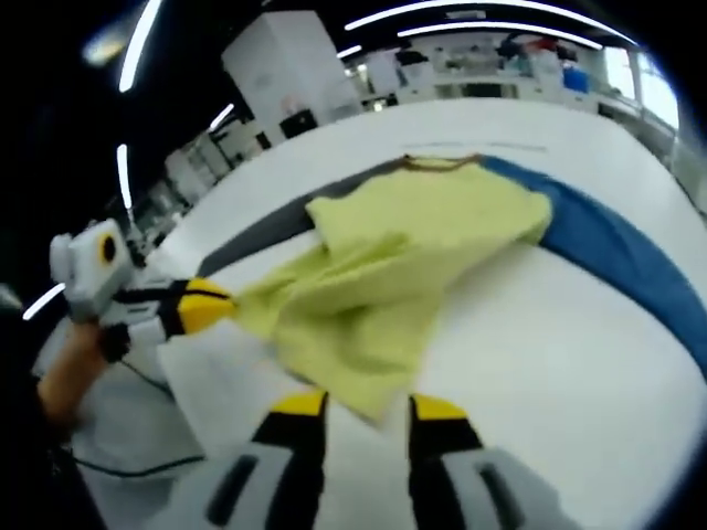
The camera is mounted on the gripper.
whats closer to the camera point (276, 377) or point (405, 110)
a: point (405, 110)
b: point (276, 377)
b
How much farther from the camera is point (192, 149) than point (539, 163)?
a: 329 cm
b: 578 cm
a
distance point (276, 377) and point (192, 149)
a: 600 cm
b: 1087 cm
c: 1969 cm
a
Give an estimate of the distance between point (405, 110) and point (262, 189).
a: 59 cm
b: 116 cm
a
